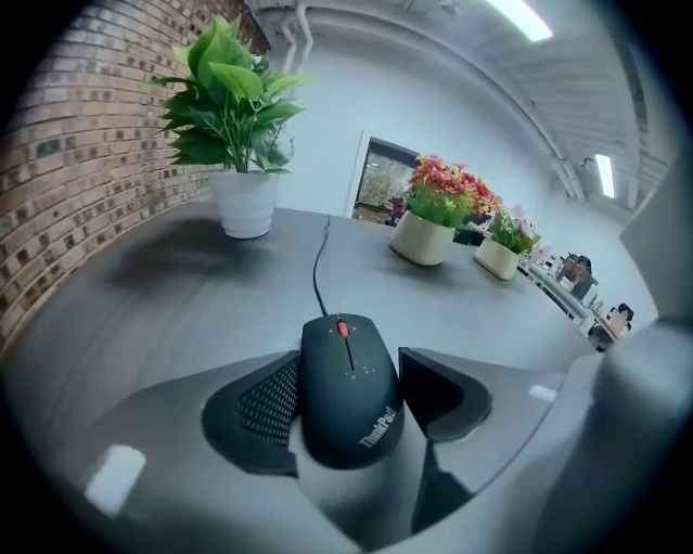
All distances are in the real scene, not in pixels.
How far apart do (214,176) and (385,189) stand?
240.1cm

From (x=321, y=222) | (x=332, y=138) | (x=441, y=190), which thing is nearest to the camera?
(x=441, y=190)

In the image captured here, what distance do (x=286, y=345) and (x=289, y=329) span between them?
0.015 m

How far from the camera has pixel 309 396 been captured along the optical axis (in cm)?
7.2

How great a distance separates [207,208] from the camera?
31.6cm

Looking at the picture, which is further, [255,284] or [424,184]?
[424,184]

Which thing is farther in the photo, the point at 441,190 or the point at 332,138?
the point at 332,138

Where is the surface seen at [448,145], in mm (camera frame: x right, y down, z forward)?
(1396, -1805, 1660)

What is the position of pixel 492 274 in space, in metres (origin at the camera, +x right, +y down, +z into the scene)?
(0.404, -0.005, 0.362)

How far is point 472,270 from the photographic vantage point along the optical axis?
1.105 ft

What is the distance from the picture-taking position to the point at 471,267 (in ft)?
1.158

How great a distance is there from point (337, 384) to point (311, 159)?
2151mm

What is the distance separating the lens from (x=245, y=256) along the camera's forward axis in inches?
7.55

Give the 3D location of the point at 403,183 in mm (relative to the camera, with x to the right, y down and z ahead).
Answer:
(839, -1367, 2128)

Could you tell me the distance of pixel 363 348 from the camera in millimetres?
90

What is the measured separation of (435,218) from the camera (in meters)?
0.254

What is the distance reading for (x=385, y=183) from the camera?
210.3 cm

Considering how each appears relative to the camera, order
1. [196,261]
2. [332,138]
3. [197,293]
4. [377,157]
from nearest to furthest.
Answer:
[197,293]
[196,261]
[332,138]
[377,157]

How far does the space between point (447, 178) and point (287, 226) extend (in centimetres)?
29.3

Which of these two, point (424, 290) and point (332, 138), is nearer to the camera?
point (424, 290)

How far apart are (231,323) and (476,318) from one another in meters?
0.281

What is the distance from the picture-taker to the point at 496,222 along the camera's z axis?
354 millimetres

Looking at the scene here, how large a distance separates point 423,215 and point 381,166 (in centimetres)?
222.1
